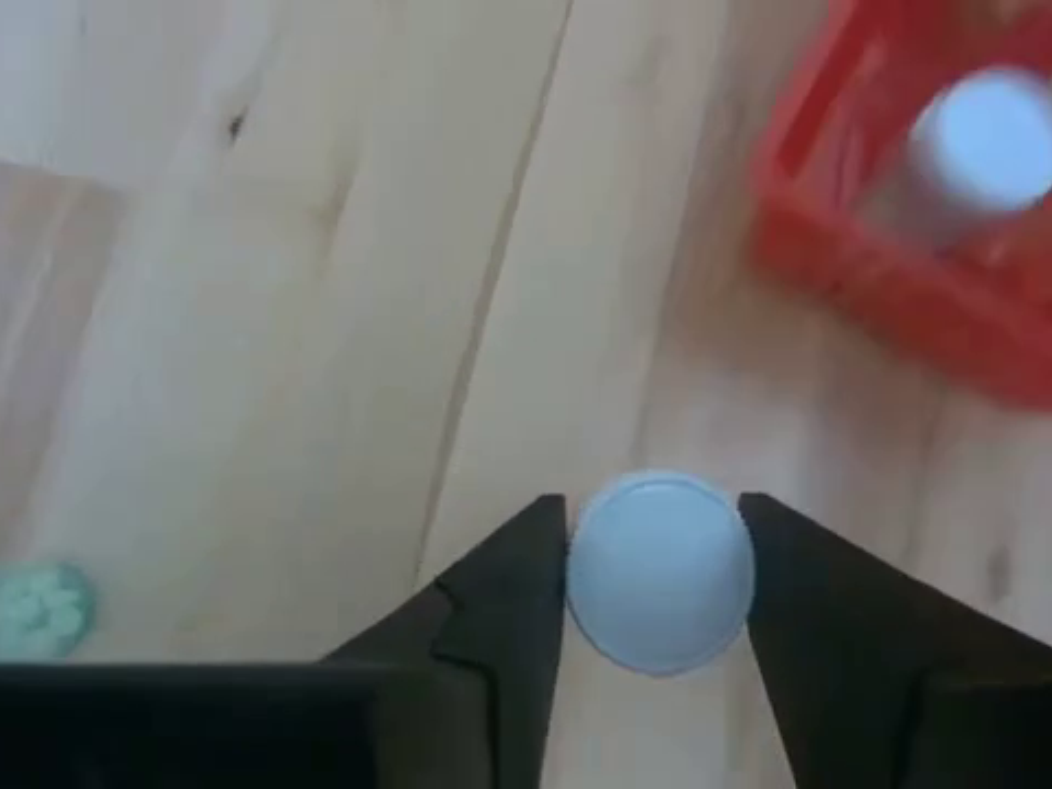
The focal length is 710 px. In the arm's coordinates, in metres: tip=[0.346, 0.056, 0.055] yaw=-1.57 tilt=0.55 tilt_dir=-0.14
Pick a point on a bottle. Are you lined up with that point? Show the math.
Bottle: pixel (660, 573)
Spot straight below the gripper: (653, 518)
Gap right in the picture ~ -0.002 m
Gap up in the picture ~ -0.007 m
Picture right, in the arm's axes = (cos(yaw), sin(yaw)) = (cos(-1.57), sin(-1.57)) = (0.001, -1.000)
Picture up, in the arm's axes = (-sin(yaw), cos(yaw)) = (1.000, 0.001)
Move = gap right * picture right + gap up * picture up = -0.002 * (0.001, -1.000) + (-0.007) * (1.000, 0.001) = (-0.007, 0.002) m
New position = tip + move = (0.346, 0.056) + (-0.007, 0.002) = (0.339, 0.058) m
Distance to move = sqrt((-0.007)**2 + 0.002**2) = 0.007 m
Lined up (within 0.02 m)? 0.007 < 0.02, so yes
